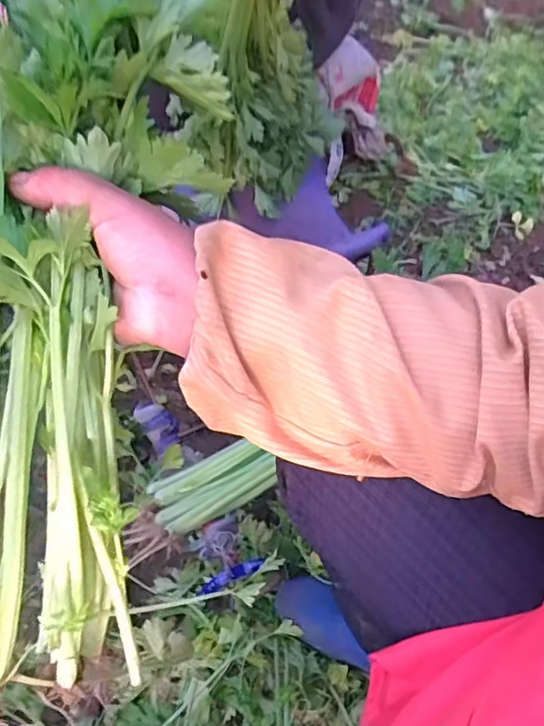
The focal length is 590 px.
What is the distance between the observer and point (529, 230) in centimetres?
125.9

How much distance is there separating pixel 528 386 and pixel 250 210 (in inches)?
25.27

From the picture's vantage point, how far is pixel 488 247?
47.99 inches

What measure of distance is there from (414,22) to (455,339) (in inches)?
65.95

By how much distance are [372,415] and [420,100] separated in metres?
1.343

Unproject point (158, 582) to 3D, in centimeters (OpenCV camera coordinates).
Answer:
(-16.0, 31.2, 80.8)

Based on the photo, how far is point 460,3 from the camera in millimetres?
1840

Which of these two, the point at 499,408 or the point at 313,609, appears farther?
the point at 313,609

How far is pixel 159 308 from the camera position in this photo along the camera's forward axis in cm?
36.6

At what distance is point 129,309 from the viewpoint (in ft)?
1.217

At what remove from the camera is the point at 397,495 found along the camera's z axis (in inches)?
15.26

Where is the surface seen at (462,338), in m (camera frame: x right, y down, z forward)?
(0.109, -0.012, 0.340)

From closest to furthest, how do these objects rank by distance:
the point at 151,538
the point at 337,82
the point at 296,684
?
the point at 151,538
the point at 296,684
the point at 337,82

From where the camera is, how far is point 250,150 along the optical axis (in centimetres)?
81.5

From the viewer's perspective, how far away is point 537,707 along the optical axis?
0.171 metres

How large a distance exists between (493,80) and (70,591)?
5.148 feet

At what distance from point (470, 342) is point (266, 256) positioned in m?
0.126

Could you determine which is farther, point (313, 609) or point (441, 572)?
point (313, 609)

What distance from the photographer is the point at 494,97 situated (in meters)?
1.490

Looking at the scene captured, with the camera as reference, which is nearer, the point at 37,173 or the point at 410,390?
the point at 410,390

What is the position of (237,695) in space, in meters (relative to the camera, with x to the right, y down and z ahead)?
(-0.042, 0.397, 0.652)

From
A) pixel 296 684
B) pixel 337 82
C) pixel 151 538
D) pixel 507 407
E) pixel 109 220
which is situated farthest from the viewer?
pixel 337 82

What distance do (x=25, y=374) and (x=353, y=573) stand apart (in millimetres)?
260
